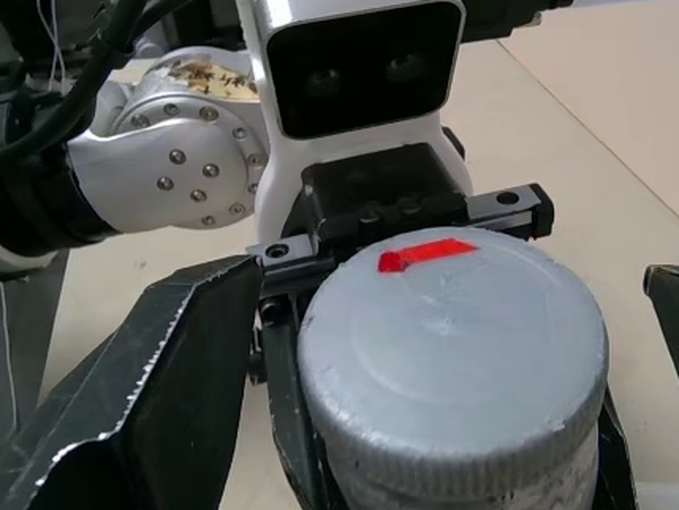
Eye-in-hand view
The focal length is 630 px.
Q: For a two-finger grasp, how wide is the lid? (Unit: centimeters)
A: 4.5 cm
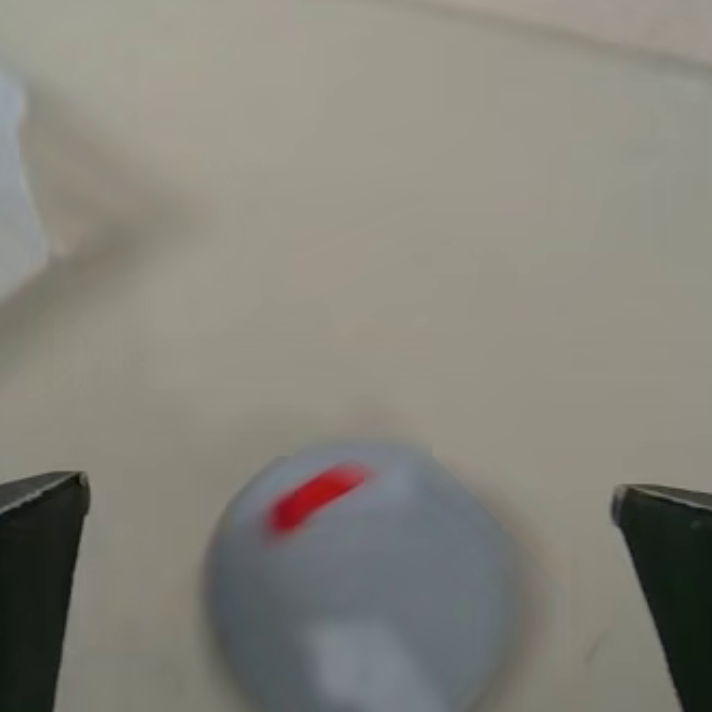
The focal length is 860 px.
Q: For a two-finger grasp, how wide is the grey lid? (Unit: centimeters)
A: 6.2 cm
